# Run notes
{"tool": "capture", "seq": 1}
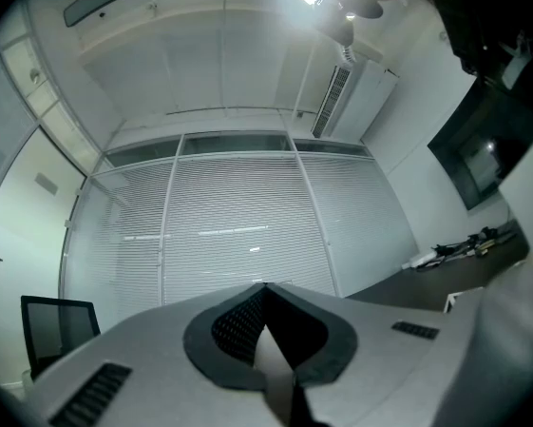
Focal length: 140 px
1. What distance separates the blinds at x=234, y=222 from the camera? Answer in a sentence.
Seen from the camera, the blinds at x=234, y=222 lie at a depth of 109.5 cm.
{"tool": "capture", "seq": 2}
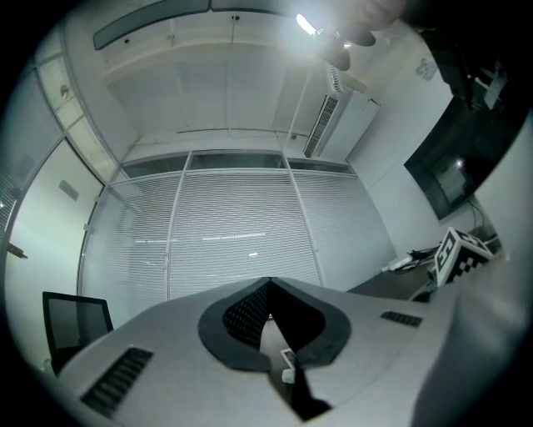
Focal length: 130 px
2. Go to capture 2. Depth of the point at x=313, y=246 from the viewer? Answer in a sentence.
Looking through the camera, the point at x=313, y=246 is about 113.1 cm away.
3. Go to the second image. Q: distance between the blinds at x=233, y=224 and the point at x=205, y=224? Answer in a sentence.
The direct distance between the blinds at x=233, y=224 and the point at x=205, y=224 works out to 25.4 cm.
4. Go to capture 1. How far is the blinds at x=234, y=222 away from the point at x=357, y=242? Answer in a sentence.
From the blinds at x=234, y=222 to the point at x=357, y=242 it is 109.5 cm.
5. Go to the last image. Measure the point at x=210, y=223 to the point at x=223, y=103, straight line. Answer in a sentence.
As the crow flies, the point at x=210, y=223 to the point at x=223, y=103 is 178.0 cm.
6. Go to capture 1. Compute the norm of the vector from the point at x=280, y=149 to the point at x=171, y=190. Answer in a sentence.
The point at x=280, y=149 and the point at x=171, y=190 sit about 122.7 cm from each other.
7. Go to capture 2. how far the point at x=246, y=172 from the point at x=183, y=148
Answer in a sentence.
The distance of the point at x=246, y=172 from the point at x=183, y=148 is about 101.7 cm.
